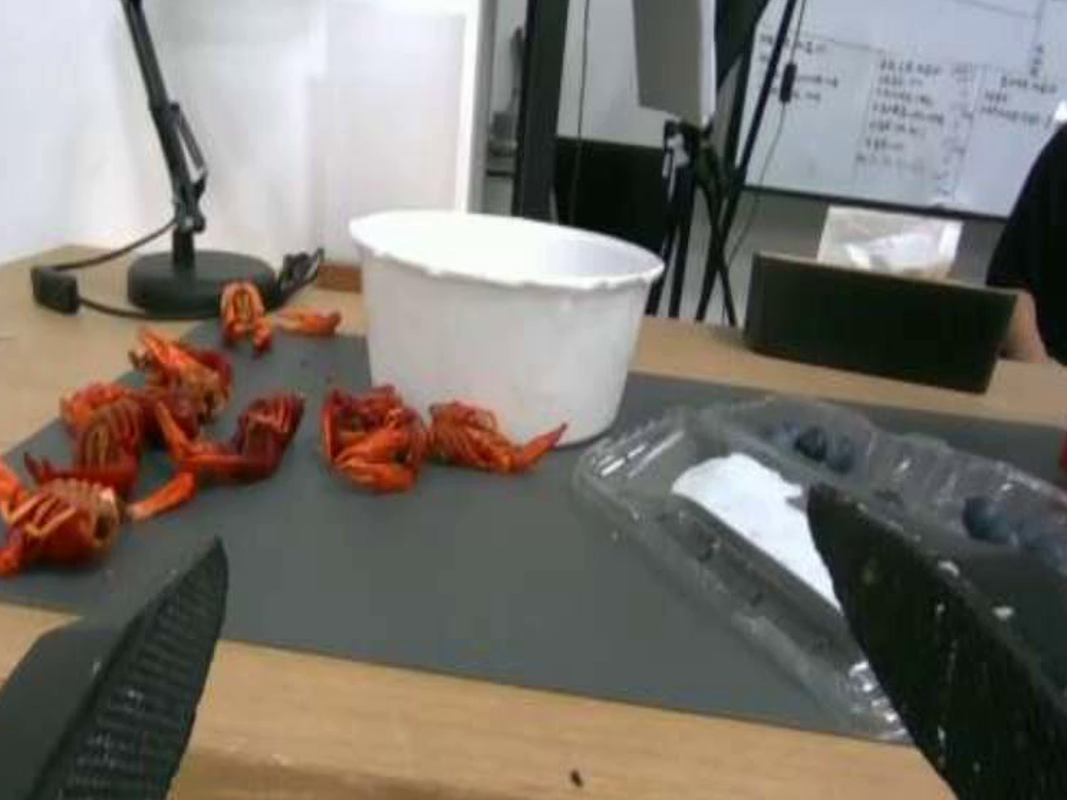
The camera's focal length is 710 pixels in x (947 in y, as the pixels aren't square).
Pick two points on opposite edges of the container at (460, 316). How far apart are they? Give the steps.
True size ≈ 18.2 cm
Edges: (365, 297), (632, 352)
Size in the image = √((632 - 365)² + (352 - 297)²) = 273 px
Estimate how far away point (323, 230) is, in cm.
80.2
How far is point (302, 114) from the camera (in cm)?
80.2
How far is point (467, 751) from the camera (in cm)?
24.9
